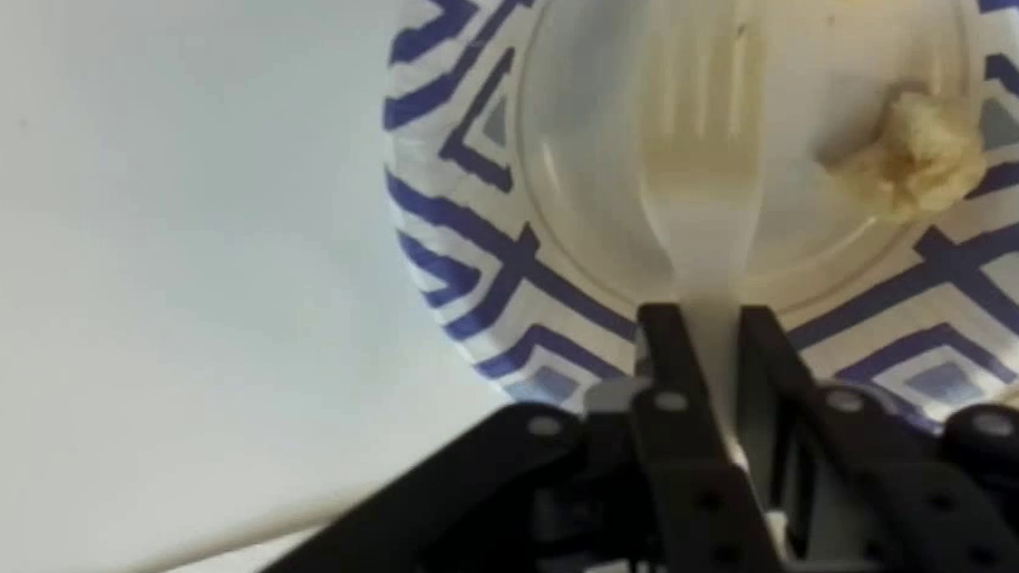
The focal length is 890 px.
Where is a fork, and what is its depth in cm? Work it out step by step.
Location: (704, 40)
Opposite edges: (641, 194), (760, 197)
Apparent size = √((760 − 641)² + (197 − 194)²) = 119 px
Physical size ≈ 2.5 cm
Depth = focal length × physical size ÷ apparent size = 890 × 2.5 ÷ 119 = 18.7 cm
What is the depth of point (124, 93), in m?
0.19
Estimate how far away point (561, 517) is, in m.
0.12
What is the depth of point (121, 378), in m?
0.21
